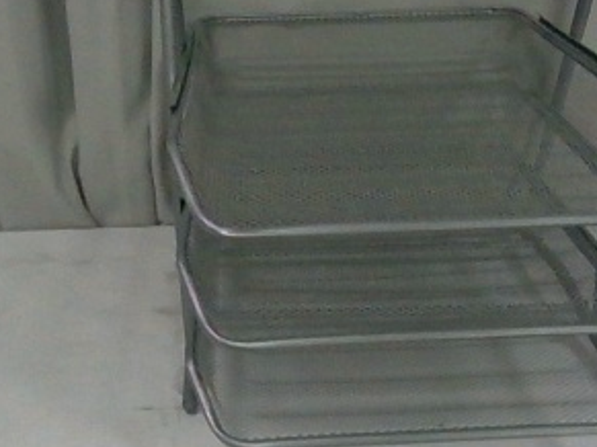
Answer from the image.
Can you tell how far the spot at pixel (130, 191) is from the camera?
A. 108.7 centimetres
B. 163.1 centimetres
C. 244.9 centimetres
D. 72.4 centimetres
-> D.
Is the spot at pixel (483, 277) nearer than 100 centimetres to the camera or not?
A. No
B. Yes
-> B.
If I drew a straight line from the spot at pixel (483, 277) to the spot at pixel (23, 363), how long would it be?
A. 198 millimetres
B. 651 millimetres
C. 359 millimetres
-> C.
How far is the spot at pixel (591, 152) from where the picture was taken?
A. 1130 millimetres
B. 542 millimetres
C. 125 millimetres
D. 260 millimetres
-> B.
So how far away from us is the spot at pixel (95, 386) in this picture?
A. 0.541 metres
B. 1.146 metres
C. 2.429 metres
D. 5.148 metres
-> A.
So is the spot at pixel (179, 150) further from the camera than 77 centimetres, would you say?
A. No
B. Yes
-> A.
